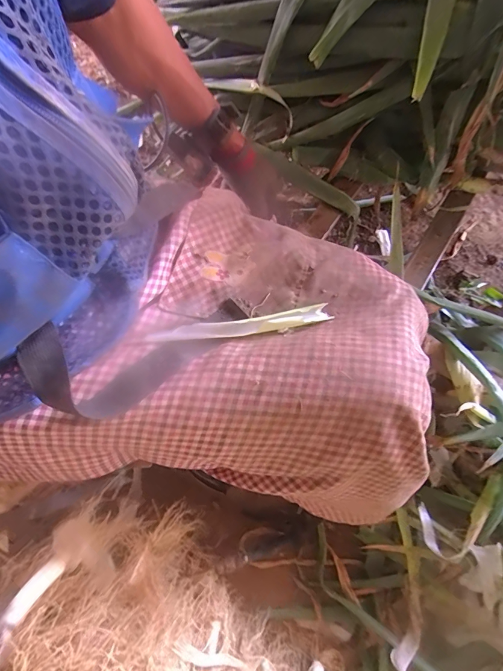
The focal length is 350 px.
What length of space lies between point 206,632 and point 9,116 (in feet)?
1.987

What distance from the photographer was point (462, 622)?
647 mm

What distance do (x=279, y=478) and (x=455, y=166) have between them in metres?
0.531

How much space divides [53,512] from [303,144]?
75.6 centimetres

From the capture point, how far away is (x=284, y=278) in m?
0.381

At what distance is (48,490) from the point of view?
622 millimetres

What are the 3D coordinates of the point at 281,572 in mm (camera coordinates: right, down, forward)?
(58, 462, 702)

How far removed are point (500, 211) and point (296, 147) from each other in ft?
2.487

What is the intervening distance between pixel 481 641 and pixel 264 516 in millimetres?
422

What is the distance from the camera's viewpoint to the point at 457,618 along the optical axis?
65.0 centimetres

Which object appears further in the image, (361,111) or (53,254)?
(361,111)

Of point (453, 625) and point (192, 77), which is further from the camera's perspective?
point (453, 625)

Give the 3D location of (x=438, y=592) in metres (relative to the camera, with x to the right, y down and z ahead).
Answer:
(0.337, 0.465, 0.659)

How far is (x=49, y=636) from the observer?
13.62 inches

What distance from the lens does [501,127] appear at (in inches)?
20.99

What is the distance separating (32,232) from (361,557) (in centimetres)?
79.1

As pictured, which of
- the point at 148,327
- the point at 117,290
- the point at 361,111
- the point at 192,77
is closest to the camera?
the point at 117,290

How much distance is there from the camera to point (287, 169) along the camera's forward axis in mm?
593

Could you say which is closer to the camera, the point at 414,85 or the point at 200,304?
the point at 200,304

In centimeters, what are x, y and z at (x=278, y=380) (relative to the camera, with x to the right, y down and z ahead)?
(2.3, 3.9, 31.0)

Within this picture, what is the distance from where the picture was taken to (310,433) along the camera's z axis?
12.43 inches

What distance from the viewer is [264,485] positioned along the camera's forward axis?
0.385m

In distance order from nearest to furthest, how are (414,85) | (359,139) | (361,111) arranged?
(414,85) < (361,111) < (359,139)
